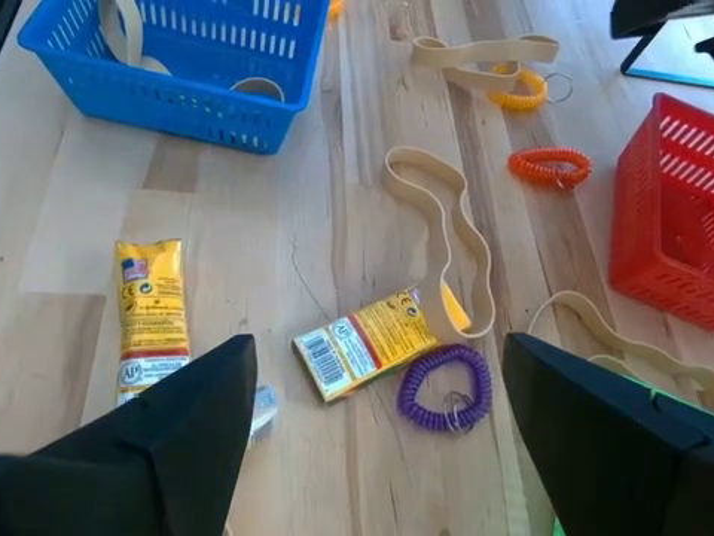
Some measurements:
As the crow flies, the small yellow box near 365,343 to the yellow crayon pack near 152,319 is 4in.
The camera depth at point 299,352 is 10in.
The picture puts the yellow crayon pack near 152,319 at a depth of 9in.
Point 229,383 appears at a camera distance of 3in.
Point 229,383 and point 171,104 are 9in apart.
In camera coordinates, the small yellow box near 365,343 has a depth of 10in.
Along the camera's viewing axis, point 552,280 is 13in out.
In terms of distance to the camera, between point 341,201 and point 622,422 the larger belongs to point 341,201.
